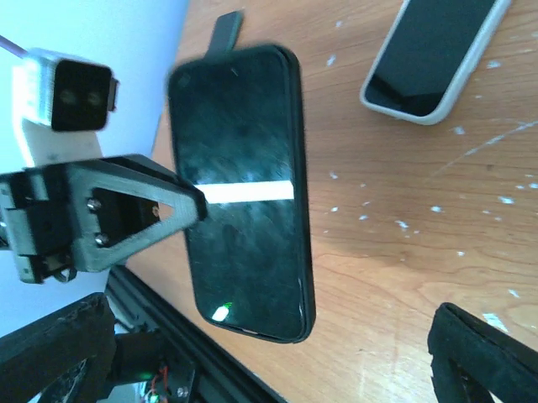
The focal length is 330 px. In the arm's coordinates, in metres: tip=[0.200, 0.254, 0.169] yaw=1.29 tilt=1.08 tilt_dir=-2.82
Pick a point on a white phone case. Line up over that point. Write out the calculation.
White phone case: pixel (493, 18)
Where the gripper would land: (468, 310)
Gap right in the picture ≈ 0.053 m
Gap up in the picture ≈ 0.178 m
Picture right, in the arm's axes = (cos(yaw), sin(yaw)) = (cos(1.29), sin(1.29)) = (0.277, 0.961)
Picture up, in the arm's axes = (-sin(yaw), cos(yaw)) = (-0.961, 0.277)
Move = gap right * picture right + gap up * picture up = 0.053 * (0.277, 0.961) + 0.178 * (-0.961, 0.277) = (-0.156, 0.100) m
New position = tip + move = (0.200, 0.254) + (-0.156, 0.100) = (0.044, 0.354) m
Distance to move = sqrt((-0.156)^2 + 0.100^2) = 0.185 m
Already lined up (within 0.02 m)? 0.185 >= 0.02, so no
